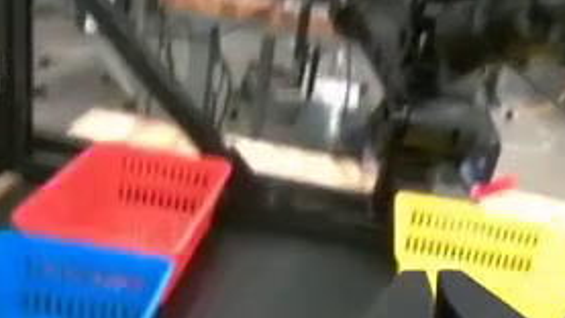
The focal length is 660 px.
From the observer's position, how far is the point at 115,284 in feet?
1.44

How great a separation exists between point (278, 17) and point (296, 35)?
0.185 feet

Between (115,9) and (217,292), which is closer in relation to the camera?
(217,292)

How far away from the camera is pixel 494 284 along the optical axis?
0.49m

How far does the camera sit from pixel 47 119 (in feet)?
2.35

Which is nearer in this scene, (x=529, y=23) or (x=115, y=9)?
(x=529, y=23)

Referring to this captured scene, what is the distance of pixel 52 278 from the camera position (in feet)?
1.45

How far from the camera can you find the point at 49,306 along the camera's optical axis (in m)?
0.45

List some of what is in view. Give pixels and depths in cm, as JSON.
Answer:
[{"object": "yellow basket", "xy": [490, 249], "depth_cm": 54.3}]

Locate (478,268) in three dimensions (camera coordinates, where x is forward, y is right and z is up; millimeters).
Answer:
(534, 162, -90)

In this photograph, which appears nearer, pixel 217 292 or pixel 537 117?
pixel 217 292

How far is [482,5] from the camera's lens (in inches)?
17.26

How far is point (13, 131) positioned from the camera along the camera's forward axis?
2.049ft

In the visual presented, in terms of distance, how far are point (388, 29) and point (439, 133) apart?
12.2cm

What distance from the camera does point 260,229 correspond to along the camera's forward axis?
1.979 ft

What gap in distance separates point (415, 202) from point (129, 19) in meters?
0.28

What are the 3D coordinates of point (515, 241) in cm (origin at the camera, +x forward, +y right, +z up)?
(53.9, 19.5, -6.9)

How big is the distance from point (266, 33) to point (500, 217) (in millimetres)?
1126
